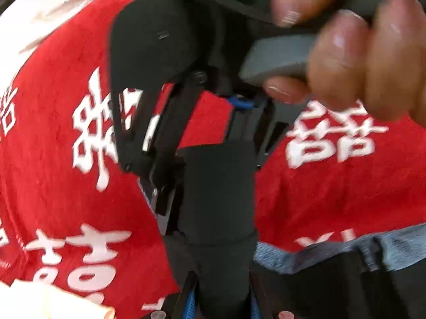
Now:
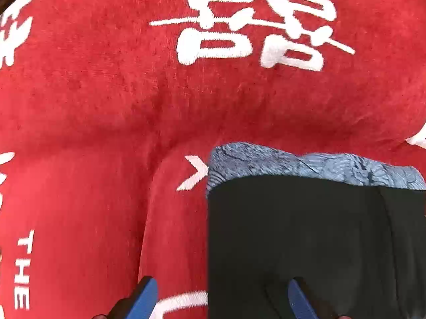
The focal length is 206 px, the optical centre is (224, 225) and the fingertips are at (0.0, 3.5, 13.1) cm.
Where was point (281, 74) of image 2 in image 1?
[351, 164]
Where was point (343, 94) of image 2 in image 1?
[389, 164]
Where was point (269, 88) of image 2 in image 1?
[347, 176]
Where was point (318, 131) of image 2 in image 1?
[380, 198]
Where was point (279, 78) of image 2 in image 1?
[351, 167]
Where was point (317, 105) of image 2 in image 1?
[376, 179]
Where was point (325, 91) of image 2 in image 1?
[378, 166]
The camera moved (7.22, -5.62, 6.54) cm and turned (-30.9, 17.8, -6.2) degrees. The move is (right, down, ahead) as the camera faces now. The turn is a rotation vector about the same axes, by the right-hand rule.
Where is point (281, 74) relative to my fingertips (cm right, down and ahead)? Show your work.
Match in image 1: (351, 164)
Lens distortion: too large to triangulate
Estimated depth ≈ 15.1 cm
Right of the camera ≈ 5.5 cm
Down from the camera ≈ -14.4 cm
From the fingertips = (right, down, depth) − fingertips = (5.5, -14.4, 15.1) − (0.0, 3.5, 13.1) = (5.5, -17.9, 2.0) cm
Between the fingers? no
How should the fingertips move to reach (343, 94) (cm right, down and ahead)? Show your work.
Match in image 1: (389, 164)
Lens distortion: too large to triangulate
Estimated depth ≈ 16.1 cm
Right of the camera ≈ 12.9 cm
Down from the camera ≈ -14.2 cm
From the fingertips = (right, down, depth) − fingertips = (12.9, -14.2, 16.1) − (0.0, 3.5, 13.1) = (12.9, -17.7, 3.0) cm
Between the fingers? no
